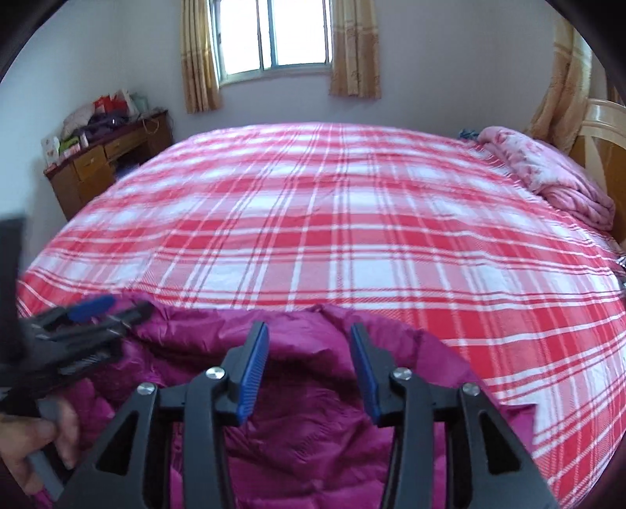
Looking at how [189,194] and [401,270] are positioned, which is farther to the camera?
[189,194]

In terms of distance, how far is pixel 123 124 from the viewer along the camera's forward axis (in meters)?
1.26

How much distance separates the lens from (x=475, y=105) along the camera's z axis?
3.874ft

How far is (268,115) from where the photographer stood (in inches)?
65.19

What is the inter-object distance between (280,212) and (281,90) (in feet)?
5.72

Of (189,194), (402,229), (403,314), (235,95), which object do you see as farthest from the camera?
(235,95)

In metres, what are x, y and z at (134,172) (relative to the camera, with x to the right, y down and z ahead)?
(-0.647, -0.355, 0.683)

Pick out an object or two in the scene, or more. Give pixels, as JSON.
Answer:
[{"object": "wooden desk", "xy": [105, 160]}, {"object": "pink blanket", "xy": [548, 172]}]

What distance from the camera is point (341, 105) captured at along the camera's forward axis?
150.9 centimetres

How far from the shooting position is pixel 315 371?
0.14m

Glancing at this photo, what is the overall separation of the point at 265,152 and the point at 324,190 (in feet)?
1.03

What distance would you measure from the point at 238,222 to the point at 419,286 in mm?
254

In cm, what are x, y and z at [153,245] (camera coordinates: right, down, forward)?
(-23.1, -3.3, 31.0)

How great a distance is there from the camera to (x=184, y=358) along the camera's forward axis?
0.518 feet

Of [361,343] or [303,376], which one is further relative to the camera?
[303,376]

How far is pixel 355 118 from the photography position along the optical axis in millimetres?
1550

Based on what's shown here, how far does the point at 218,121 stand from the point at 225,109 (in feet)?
0.46

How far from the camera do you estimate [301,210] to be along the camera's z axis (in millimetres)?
347
